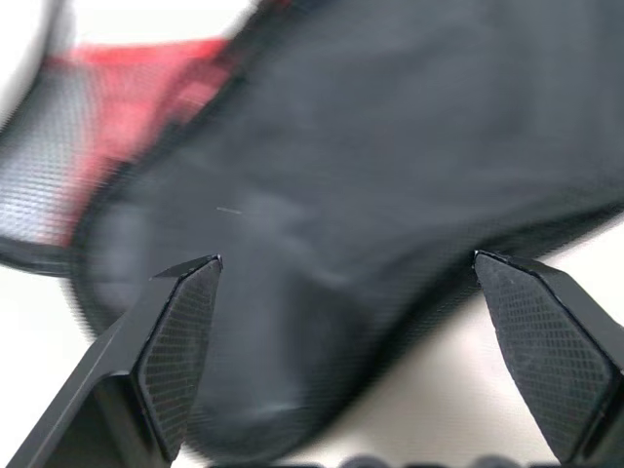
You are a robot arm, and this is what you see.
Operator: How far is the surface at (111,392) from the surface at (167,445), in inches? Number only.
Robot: 0.7
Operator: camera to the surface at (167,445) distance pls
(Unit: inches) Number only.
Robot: 2.7
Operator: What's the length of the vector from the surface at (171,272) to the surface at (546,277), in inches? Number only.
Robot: 3.1
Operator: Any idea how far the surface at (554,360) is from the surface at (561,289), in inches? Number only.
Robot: 0.5
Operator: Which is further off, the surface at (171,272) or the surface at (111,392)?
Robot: surface at (171,272)
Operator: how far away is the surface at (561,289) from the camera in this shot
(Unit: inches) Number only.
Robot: 2.9
